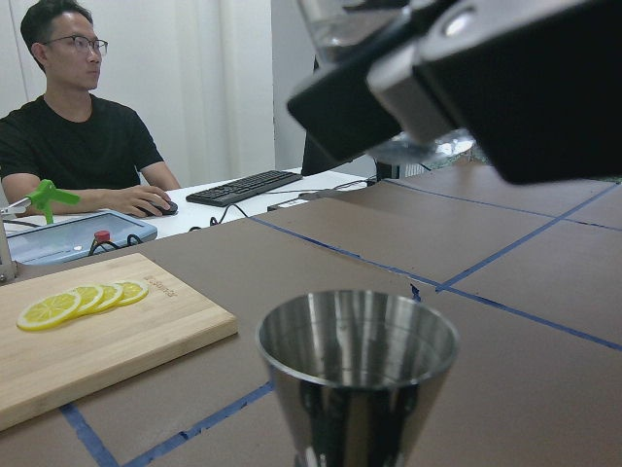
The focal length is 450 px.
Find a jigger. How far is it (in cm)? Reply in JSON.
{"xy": [360, 360], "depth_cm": 15.3}
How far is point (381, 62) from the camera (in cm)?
8.8
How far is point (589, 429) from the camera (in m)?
0.323
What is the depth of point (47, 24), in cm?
128.6
